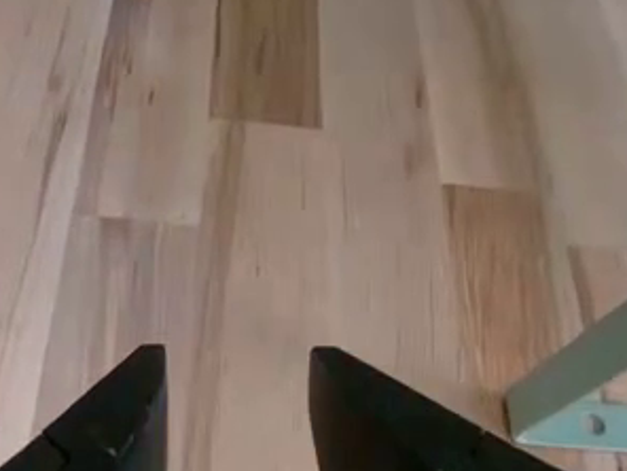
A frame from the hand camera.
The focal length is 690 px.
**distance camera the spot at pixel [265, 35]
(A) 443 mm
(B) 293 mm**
B

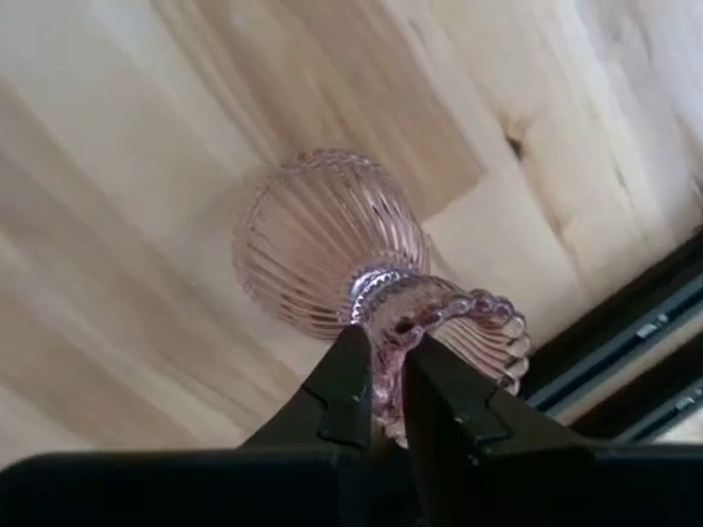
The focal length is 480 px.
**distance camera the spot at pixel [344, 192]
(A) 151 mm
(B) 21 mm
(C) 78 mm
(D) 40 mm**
A

